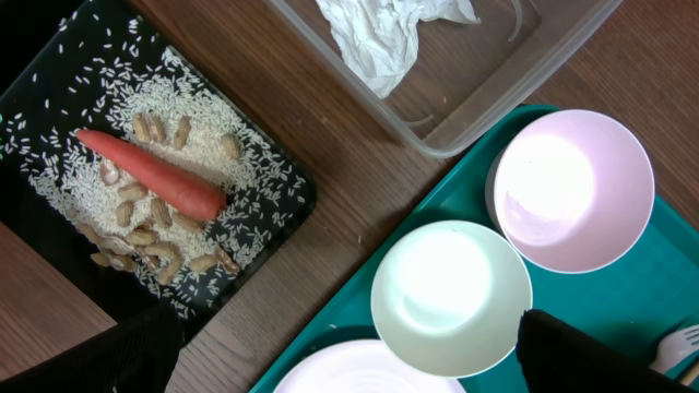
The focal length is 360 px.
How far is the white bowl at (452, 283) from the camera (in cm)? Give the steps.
Real size ≈ 11.7 cm
Edge pixels: (420, 369), (480, 226)
Size in pixels = sqrt((480 - 420)^2 + (369 - 226)^2) = 155 px
Distance = focal length * real size / size in pixels = 360 * 11.7 / 155 = 27.2 cm
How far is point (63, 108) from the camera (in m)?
0.29
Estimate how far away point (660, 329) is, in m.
0.31
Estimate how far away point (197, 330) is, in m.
0.31
